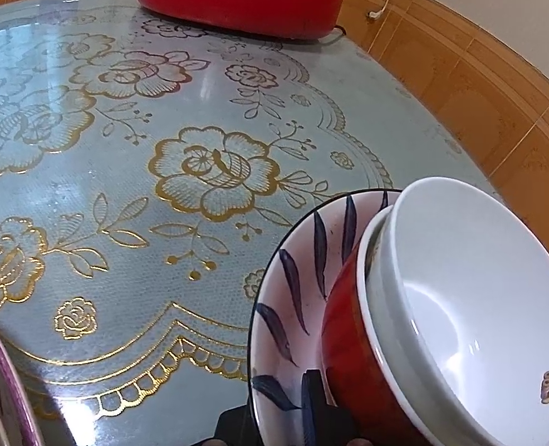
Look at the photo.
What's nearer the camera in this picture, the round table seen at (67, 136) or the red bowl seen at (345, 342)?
The red bowl
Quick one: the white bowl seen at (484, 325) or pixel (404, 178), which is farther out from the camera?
Pixel (404, 178)
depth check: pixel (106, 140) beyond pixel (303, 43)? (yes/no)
No
